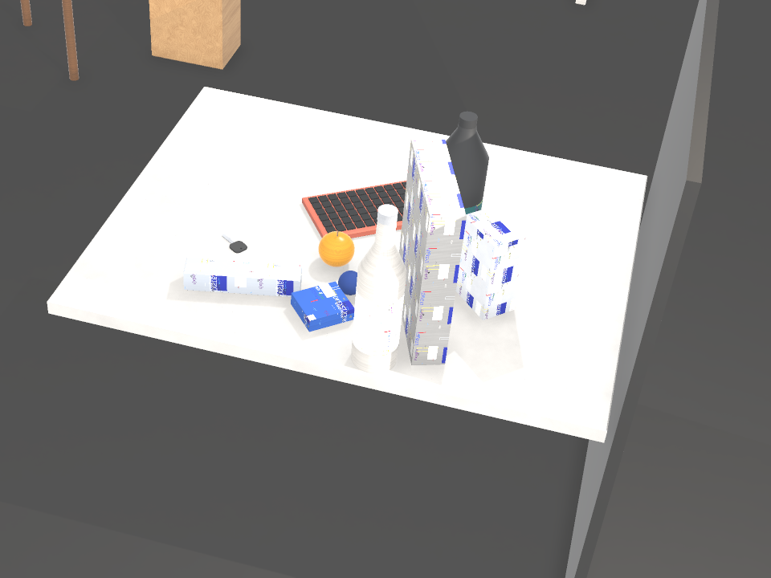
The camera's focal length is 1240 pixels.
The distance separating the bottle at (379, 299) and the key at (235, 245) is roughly 0.4m.
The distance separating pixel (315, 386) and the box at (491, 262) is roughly 0.9m.
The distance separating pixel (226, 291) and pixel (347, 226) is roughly 0.3m.
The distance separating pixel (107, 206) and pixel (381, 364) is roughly 1.6m.
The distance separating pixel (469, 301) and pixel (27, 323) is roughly 1.3m.
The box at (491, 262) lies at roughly 2.1m from the camera.
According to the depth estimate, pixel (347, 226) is 2.3m from the camera.
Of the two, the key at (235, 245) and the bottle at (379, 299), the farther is the key.
